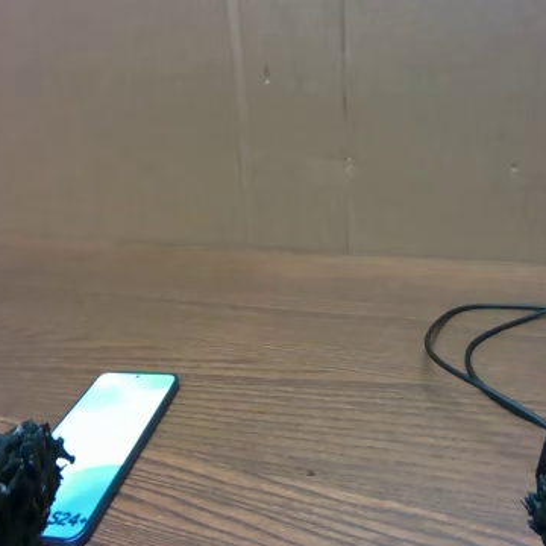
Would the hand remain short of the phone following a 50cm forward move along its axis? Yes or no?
no

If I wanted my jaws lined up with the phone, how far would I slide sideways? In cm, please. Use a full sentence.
The arm's lateral step to align the jaws with the phone is 14.7cm left.

